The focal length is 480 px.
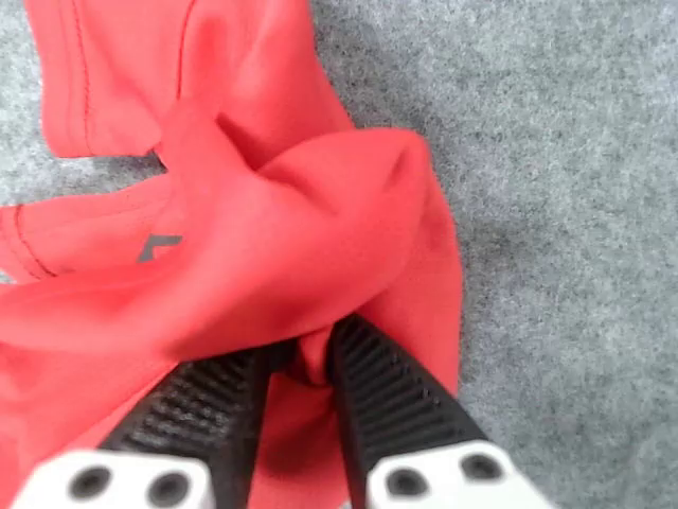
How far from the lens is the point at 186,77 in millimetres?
127

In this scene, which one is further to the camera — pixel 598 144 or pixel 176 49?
pixel 598 144

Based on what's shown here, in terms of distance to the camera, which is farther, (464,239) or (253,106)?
(464,239)

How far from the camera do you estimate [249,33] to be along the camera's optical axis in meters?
0.12

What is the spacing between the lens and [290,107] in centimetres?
12.2

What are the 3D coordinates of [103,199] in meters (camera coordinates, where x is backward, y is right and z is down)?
(-0.135, -0.064, -0.013)

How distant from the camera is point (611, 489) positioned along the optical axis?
5.72 inches

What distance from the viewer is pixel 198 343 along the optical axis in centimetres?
10.2

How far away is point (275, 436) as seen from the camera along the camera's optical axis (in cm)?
12.5

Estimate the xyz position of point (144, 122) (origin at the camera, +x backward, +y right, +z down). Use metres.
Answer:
(-0.133, -0.052, -0.034)

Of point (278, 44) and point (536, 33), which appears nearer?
point (278, 44)

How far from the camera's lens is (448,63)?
14.9cm

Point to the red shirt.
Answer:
(265, 244)

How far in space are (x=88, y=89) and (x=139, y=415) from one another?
0.09m

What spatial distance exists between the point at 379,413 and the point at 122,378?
7.5cm

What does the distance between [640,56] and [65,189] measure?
18.2 centimetres

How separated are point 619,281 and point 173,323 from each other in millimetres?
129

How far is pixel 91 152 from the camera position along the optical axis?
0.452 feet
